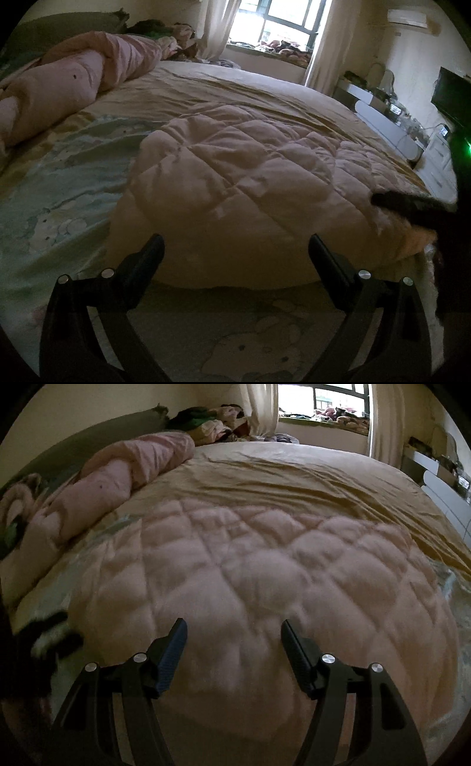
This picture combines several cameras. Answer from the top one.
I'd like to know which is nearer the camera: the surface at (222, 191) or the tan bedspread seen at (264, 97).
The surface at (222, 191) sits closer.
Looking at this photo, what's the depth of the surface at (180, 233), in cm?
Its depth is about 12.8 centimetres.
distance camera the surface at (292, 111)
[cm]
Close to 60.6 centimetres.
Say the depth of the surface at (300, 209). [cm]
Approximately 14.6 centimetres.
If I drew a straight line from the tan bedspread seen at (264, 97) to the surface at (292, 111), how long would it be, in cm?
Roughly 15.6 centimetres.
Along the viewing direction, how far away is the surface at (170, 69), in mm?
The camera is 911 millimetres from the surface at (170, 69).
